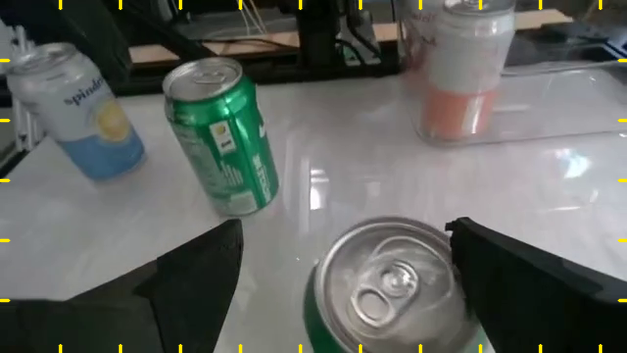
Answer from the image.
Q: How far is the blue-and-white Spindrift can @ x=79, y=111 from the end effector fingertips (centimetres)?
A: The gap is 30.2 cm.
